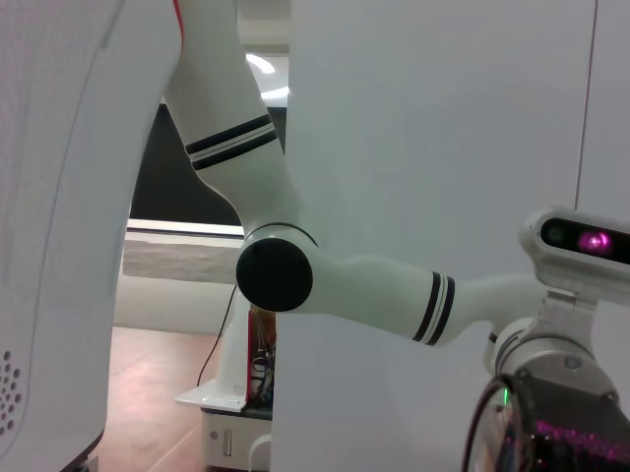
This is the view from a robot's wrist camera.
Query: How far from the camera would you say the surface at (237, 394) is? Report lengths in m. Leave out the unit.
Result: 1.751
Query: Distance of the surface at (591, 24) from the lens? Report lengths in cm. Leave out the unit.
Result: 65.6
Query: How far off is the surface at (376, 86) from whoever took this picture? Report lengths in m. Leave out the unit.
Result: 0.705
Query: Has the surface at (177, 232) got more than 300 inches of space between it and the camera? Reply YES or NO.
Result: NO
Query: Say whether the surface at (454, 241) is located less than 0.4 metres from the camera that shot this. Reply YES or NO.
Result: NO
